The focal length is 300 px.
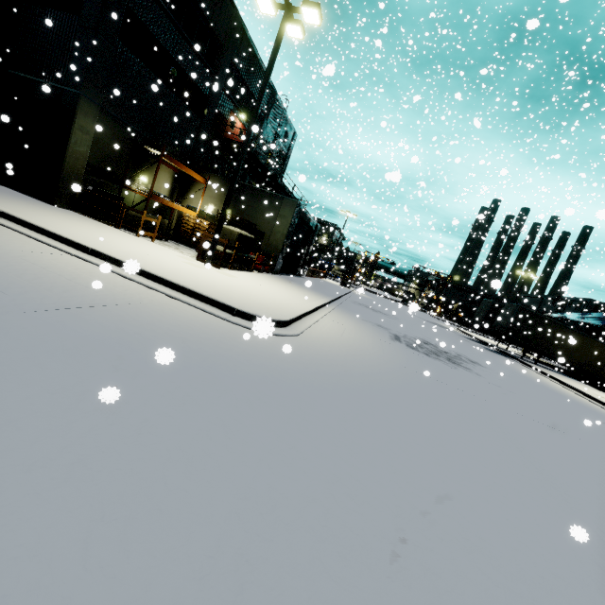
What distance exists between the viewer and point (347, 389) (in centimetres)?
524

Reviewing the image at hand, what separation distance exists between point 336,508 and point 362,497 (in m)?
0.36

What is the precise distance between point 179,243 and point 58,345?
16.8 m

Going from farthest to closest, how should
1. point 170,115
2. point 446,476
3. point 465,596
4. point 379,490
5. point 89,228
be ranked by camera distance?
point 170,115
point 89,228
point 446,476
point 379,490
point 465,596

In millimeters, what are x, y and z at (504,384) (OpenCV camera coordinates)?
(7938, 3216, 11898)

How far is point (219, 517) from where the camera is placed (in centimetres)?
209

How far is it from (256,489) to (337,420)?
180 centimetres

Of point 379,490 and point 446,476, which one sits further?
point 446,476

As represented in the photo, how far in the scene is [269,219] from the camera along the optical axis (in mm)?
19797

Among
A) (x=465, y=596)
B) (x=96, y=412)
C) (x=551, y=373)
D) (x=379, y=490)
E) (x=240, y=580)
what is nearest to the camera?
(x=240, y=580)

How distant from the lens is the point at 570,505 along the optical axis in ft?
13.4

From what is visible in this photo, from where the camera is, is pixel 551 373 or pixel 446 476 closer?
pixel 446 476

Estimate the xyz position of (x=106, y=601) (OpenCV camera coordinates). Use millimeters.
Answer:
(-945, 1441, 1457)

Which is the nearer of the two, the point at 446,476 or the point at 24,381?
the point at 24,381

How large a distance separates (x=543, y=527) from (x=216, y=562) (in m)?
3.63

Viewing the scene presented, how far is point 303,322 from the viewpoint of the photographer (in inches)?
360

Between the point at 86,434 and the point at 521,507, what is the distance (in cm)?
466

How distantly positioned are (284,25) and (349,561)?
48.0 feet

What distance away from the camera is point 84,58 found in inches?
495

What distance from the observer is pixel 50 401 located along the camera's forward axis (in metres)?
2.56

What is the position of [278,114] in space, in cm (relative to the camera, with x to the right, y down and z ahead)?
(-238, -1855, 2991)

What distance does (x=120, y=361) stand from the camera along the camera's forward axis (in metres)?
3.54

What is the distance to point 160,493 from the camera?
2102 mm
